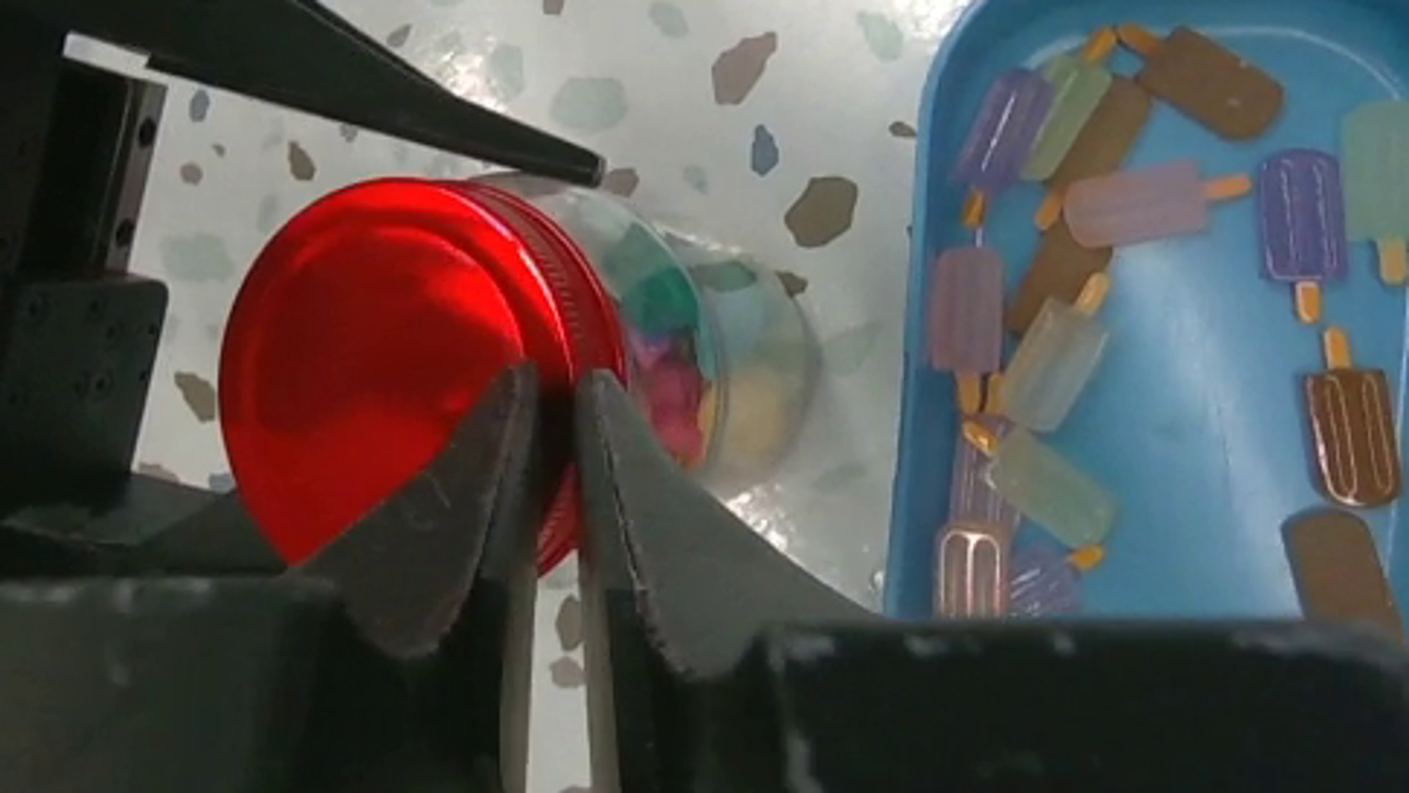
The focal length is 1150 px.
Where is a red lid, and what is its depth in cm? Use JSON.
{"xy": [379, 315], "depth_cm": 16.4}
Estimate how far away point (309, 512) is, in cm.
16.7
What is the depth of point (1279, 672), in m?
0.03
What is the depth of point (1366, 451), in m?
0.22
